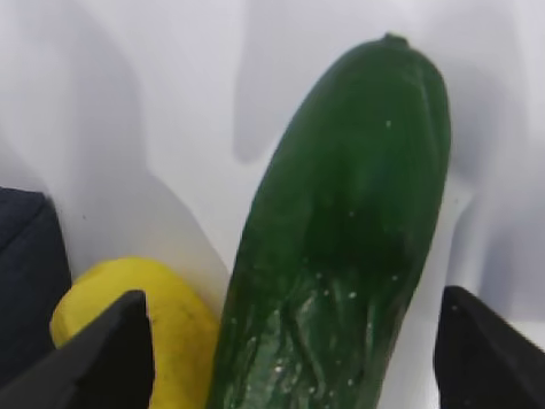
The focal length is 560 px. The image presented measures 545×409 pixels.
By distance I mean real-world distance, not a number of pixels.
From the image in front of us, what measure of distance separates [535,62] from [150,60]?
0.377ft

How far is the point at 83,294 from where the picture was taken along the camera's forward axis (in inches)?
6.39

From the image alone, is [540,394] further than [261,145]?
No

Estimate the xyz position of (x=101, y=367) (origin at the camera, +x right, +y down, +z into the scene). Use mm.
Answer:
(-28, 27, 94)

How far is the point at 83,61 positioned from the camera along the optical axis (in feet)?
0.66

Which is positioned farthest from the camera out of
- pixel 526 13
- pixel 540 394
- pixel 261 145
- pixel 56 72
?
pixel 56 72

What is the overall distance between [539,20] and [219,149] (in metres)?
0.09

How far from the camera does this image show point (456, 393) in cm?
10.7

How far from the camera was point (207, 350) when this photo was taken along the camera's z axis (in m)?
0.16

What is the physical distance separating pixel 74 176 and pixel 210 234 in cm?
7.3

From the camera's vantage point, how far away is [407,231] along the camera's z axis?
10.2 centimetres

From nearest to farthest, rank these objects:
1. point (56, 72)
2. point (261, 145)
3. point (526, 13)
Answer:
point (526, 13) < point (261, 145) < point (56, 72)

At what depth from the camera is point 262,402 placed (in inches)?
4.52

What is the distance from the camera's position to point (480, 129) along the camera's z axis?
11.7 cm

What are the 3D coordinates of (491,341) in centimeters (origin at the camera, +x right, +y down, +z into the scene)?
(3.7, 2.3, 9.3)

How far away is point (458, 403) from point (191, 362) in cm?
7.6

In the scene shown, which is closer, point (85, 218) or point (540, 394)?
point (540, 394)

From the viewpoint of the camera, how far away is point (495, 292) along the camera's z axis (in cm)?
12.1

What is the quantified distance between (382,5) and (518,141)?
42mm

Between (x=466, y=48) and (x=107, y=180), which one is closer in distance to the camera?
(x=466, y=48)

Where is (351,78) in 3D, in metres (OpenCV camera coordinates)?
(0.014, -0.023, 0.102)

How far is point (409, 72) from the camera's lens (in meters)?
0.10

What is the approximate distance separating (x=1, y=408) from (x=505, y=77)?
104 millimetres
